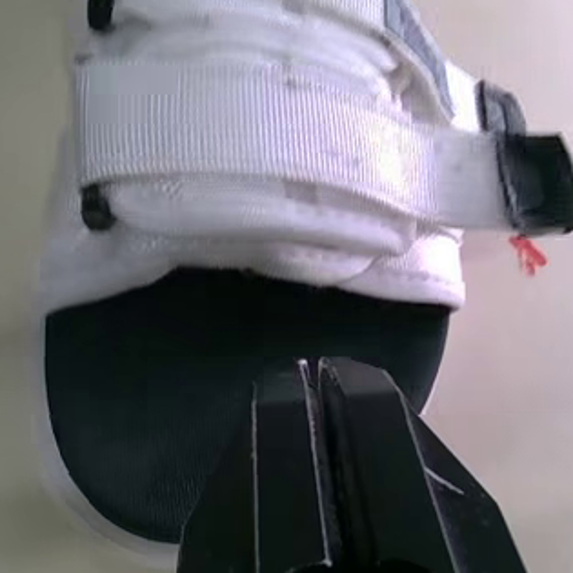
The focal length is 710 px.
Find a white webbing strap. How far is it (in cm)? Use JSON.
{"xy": [201, 122], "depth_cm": 11.3}
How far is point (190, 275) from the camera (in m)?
0.136
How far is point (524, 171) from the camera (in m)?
0.138
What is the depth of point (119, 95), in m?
0.114
